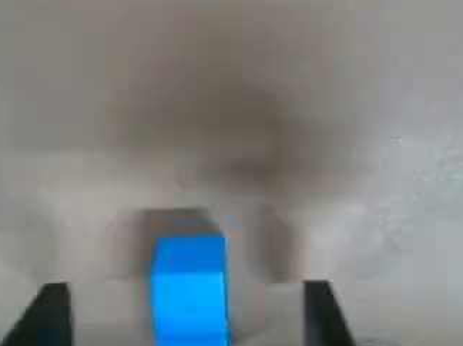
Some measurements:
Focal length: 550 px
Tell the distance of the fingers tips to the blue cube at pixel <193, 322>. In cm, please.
approximately 1.8 centimeters
